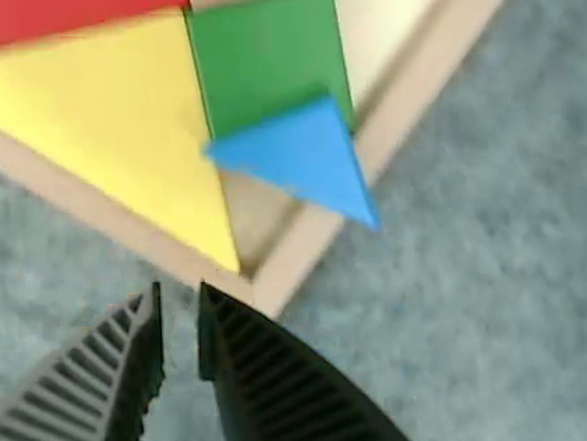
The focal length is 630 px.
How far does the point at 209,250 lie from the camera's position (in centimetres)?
16.1

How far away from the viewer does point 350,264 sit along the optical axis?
0.565 ft

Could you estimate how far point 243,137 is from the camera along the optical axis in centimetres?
15.1

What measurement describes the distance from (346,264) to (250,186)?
0.111 feet

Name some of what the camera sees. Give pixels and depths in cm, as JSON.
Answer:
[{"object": "light blue triangle", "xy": [303, 152], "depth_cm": 15.1}, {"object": "large yellow triangle", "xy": [106, 117], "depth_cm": 15.2}, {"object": "green square", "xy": [267, 53], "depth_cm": 15.1}]

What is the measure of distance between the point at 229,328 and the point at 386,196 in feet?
0.23

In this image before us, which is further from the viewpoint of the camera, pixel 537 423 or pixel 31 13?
pixel 537 423

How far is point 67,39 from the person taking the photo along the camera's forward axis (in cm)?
14.8

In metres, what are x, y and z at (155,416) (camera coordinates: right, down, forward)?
(-0.039, 0.056, 0.178)

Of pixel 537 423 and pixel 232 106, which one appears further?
pixel 537 423

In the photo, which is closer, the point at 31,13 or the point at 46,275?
the point at 31,13

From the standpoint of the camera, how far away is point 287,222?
0.16 meters

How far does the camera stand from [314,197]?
15.4 cm

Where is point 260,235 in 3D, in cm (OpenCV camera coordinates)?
(-0.9, 0.4, 16.7)

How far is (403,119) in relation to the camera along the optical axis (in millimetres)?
157

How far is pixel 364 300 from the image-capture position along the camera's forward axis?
0.17 metres

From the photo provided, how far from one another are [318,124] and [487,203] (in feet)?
0.17

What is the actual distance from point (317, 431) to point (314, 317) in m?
0.09
